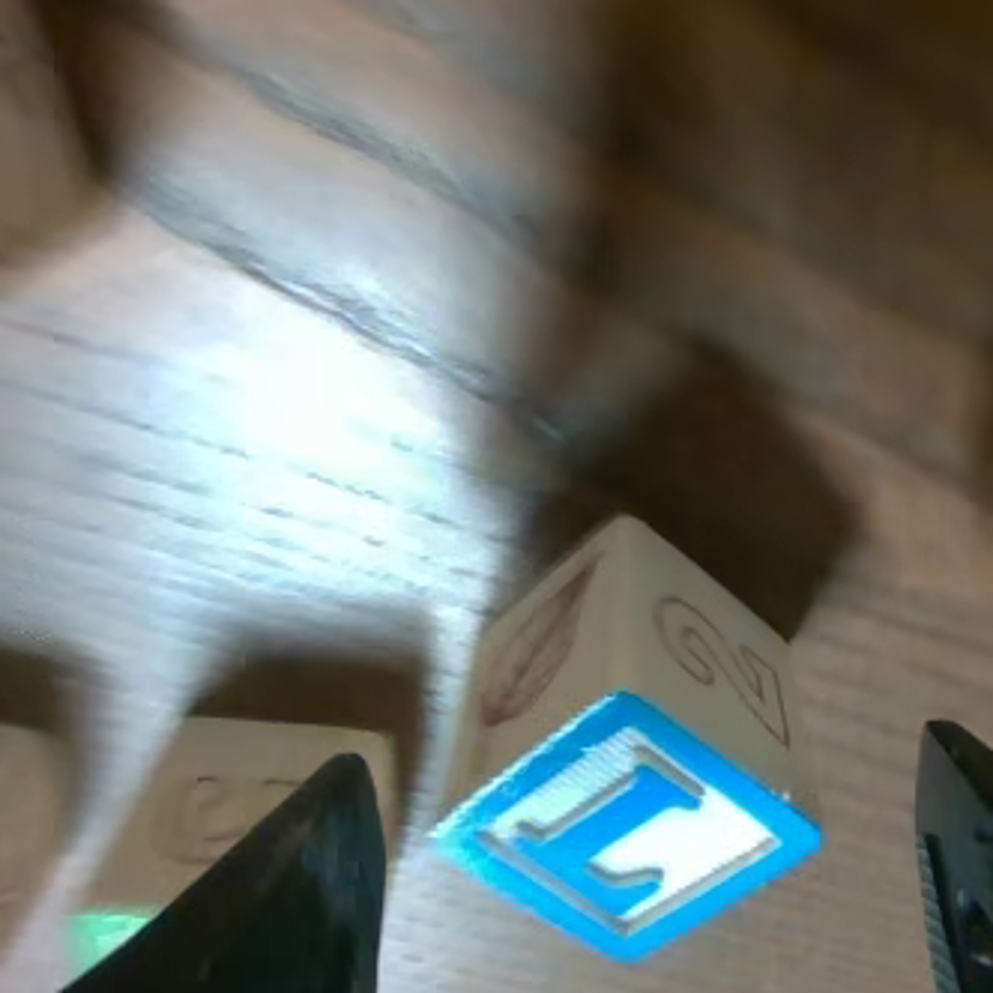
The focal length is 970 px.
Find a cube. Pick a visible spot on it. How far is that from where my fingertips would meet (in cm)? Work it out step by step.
Where the fingertips would meet: pixel (616, 818), depth: about 9.5 cm
Cube: pixel (632, 782), depth: about 9.5 cm
Ahead = object depth - fingertip depth = 9.5 - 9.5 = 0.0 cm
Right of the fingertips: about 0.2 cm
Down from the fingertips: about -0.3 cm
Total distance = sqrt(ahead^2 + right^2 + down^2) = sqrt(0.0^2 + 0.2^2 + (-0.3)^2) = 0.4 cm
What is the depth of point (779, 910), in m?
0.151
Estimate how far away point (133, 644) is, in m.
0.126
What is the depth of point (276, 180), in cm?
9.7
